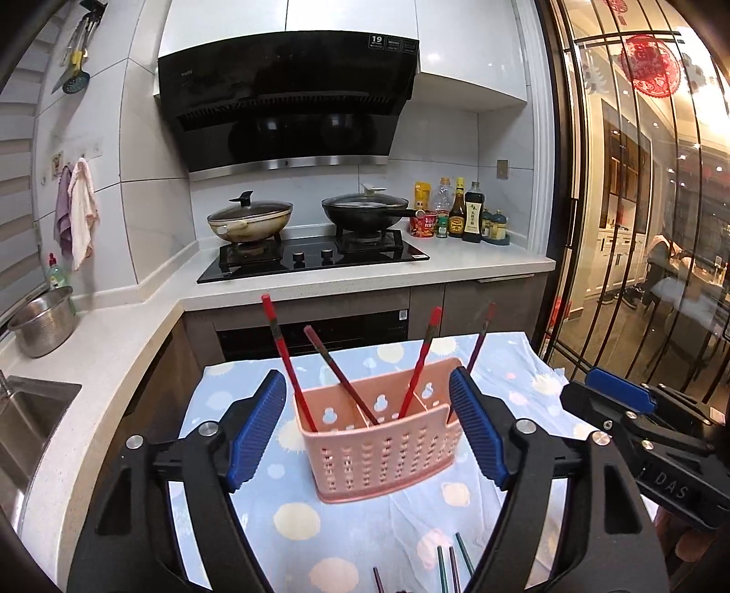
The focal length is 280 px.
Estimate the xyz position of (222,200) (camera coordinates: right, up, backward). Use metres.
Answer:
(-0.638, 0.425, -1.090)

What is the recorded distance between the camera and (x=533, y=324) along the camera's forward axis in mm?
1066

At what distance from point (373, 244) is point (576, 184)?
0.885m

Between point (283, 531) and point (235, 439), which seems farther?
point (283, 531)

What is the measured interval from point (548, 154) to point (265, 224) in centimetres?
109.6

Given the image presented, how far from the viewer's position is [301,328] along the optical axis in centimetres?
79.5

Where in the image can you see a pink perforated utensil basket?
(383, 438)

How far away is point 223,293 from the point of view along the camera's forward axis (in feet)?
2.242

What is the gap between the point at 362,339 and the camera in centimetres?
86.8

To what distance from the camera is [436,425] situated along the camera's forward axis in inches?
9.73

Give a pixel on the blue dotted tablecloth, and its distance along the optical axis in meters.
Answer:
[283, 502], 0.259 meters

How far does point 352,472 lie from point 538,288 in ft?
3.424

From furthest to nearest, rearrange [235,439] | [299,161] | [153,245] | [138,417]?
[299,161] > [153,245] > [138,417] > [235,439]

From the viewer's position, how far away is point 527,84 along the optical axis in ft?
2.577

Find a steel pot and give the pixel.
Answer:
(44,319)

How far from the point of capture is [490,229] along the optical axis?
114.9 centimetres

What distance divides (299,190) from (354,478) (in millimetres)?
1160

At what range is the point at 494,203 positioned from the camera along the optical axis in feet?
4.097

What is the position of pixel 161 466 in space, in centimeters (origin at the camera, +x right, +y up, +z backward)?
(-6.7, -5.6, -6.1)

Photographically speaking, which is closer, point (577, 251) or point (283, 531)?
point (283, 531)
